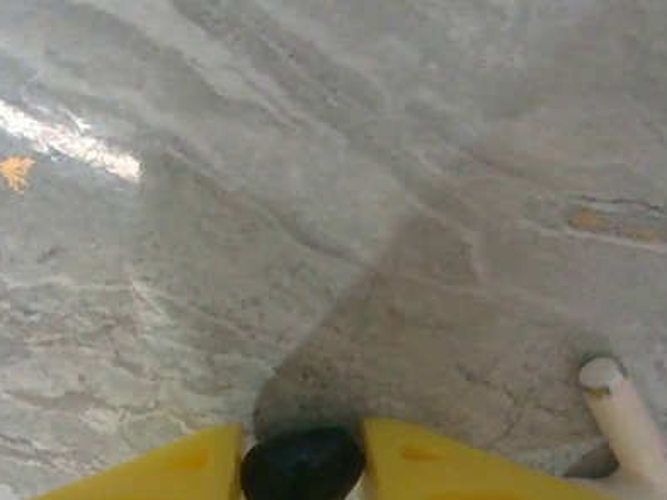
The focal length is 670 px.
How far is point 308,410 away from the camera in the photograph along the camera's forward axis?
0.308ft

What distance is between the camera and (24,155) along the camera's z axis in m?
0.075

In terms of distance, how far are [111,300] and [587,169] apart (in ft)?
0.197

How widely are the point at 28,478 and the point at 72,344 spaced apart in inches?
1.10

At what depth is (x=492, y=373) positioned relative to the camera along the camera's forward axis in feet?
0.296

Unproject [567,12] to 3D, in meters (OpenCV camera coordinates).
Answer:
(0.024, -0.024, 0.067)

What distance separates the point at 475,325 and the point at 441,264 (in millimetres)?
10

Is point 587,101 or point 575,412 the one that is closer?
point 587,101

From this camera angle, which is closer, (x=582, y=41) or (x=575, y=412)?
(x=582, y=41)

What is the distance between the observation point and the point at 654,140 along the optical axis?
0.074m

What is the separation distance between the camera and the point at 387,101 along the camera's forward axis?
72 millimetres

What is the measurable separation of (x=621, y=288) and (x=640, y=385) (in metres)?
0.016

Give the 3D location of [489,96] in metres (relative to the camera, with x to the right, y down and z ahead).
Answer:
(0.017, -0.017, 0.072)

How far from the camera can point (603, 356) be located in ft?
0.291

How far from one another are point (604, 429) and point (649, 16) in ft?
0.171

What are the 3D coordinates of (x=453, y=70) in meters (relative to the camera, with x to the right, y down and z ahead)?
(0.013, -0.019, 0.070)

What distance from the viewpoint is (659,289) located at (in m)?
0.084

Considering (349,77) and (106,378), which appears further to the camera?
(106,378)

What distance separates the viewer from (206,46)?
0.069m

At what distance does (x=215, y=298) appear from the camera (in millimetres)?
85

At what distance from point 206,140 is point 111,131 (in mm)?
11
